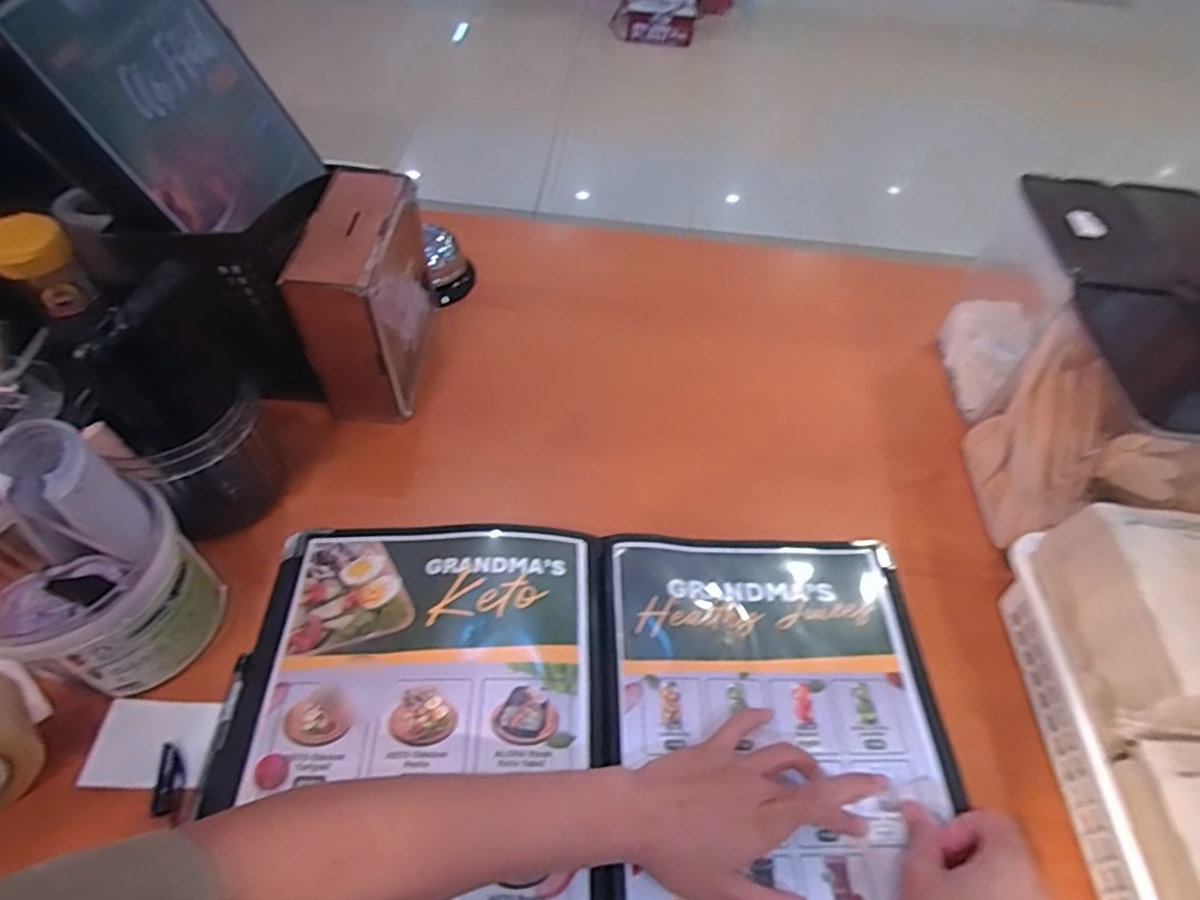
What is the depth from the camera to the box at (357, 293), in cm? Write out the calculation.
Edge pixels: (336, 167), (377, 421)
Real size across the line of sight ≈ 22.1 cm
Size in pixels = sqrt((377 - 336)^2 + (421 - 167)^2) = 257 px
Focal length ≈ 650 px
Depth = focal length * real size / size in pixels = 650 * 22.1 / 257 = 55.9 cm
